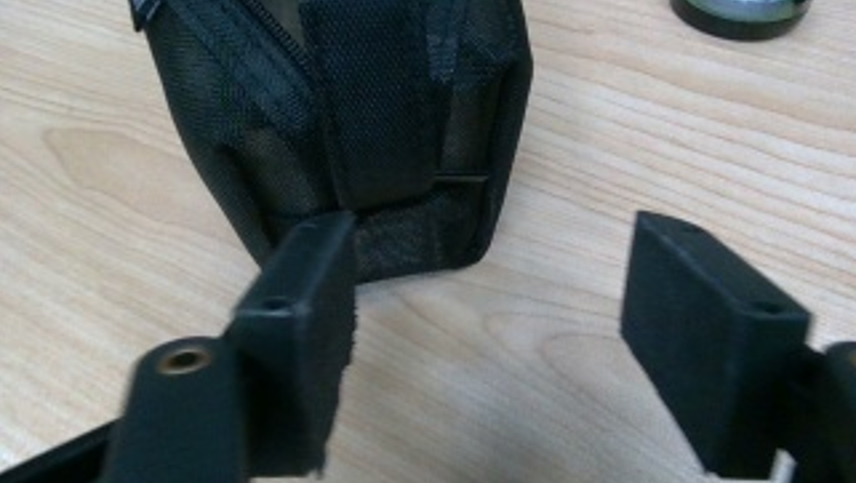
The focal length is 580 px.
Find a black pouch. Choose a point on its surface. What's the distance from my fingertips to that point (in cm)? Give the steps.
Where the fingertips would meet: at (479, 265), depth ≈ 11.2 cm
Black pouch: at (337, 41), depth ≈ 9.8 cm
Ahead = object depth - fingertip depth = 9.8 - 11.2 = -1.4 cm
Right of the fingertips ≈ -2.5 cm
Down from the fingertips ≈ -3.9 cm
Distance = √(ahead² + right² + down²) = √((-1.4)² + (-2.5)² + (-3.9)²) = 4.8 cm
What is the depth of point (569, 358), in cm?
13.9
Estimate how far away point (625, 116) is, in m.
0.189
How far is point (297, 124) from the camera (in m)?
0.107
